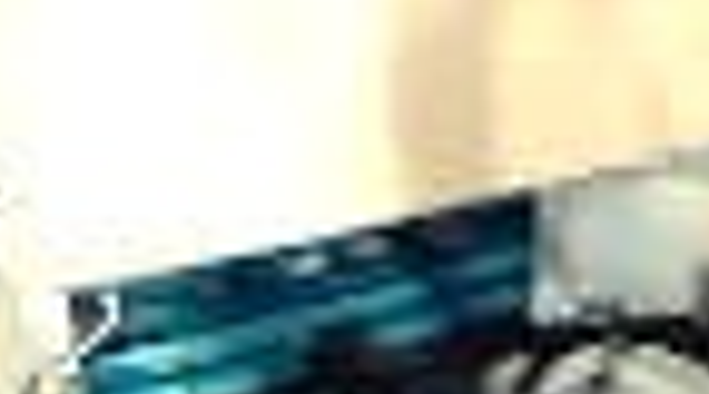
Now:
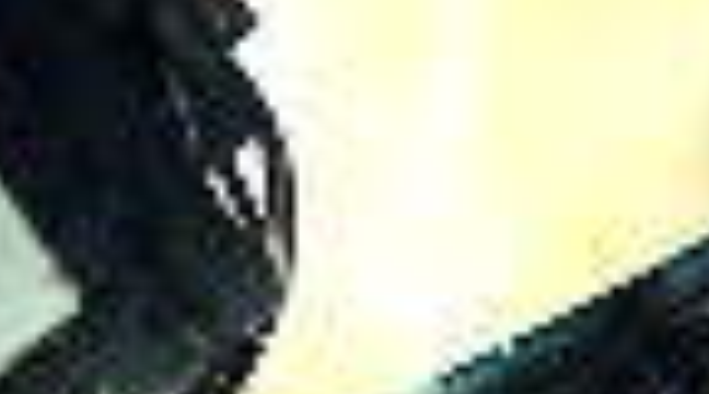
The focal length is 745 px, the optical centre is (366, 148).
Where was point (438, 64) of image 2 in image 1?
out of view
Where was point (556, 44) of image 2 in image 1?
out of view
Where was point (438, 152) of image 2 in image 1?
out of view
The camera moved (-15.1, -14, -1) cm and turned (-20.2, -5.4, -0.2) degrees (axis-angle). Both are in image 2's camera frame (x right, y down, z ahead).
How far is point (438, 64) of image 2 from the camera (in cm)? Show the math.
In image 1: out of view, so can't triangulate
Depth ≈ 22.4 cm
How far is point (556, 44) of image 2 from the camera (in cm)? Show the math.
In image 1: out of view, so can't triangulate
Depth ≈ 24.5 cm
